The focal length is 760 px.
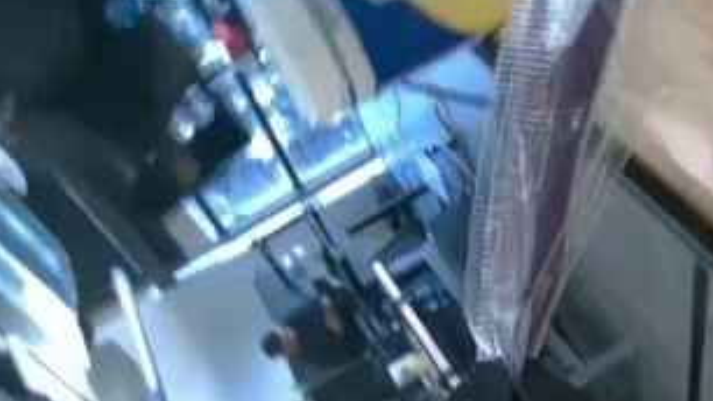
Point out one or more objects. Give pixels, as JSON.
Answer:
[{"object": "clear-wrapped toothbrush", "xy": [567, 103]}]

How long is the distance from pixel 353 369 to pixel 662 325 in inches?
77.77

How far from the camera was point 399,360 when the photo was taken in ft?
13.34

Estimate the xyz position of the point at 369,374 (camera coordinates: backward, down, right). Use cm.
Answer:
(-442.5, 102.8, 8.3)

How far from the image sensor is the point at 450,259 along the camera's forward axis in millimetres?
4081

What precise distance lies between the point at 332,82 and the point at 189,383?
449.8 cm

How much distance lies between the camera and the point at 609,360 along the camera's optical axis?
11.584ft

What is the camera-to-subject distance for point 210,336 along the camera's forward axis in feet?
15.86

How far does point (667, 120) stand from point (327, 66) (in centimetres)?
23.9

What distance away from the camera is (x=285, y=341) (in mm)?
4652

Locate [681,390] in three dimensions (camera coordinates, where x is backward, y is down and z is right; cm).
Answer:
(-322.2, 85.8, 147.0)

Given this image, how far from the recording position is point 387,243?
15.644 ft

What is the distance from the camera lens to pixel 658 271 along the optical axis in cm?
282.9

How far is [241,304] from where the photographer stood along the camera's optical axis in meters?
4.88

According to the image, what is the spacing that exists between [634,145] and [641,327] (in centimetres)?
298.8
